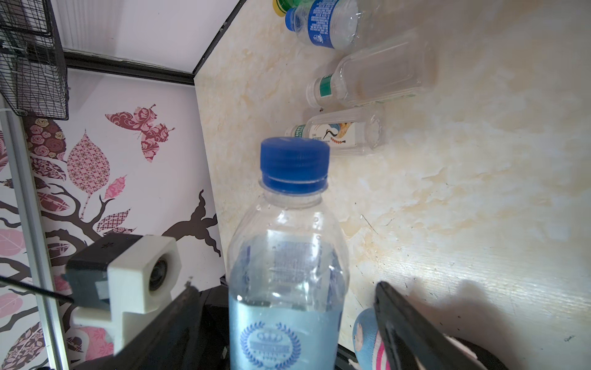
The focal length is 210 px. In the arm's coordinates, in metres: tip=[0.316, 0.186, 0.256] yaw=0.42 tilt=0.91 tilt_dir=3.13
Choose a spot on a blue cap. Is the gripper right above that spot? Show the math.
Blue cap: pixel (290, 16)
Going straight down, the gripper lands at: (435, 201)
Error right in the image ≈ -0.198 m
Error up in the image ≈ 0.255 m
Image right, in the arm's axes = (cos(yaw), sin(yaw)) = (cos(0.42), sin(0.42)) = (0.913, 0.408)
Image up, in the arm's axes = (-sin(yaw), cos(yaw)) = (-0.408, 0.913)
Move = error right × image right + error up × image up = -0.198 × (0.913, 0.408) + 0.255 × (-0.408, 0.913) = (-0.285, 0.152) m
New position = tip + move = (0.316, 0.186) + (-0.285, 0.152) = (0.031, 0.338) m
Distance to move = √((-0.285)² + 0.152²) = 0.323 m
Lined up (within 0.02 m)? 0.323 ≥ 0.02, so no
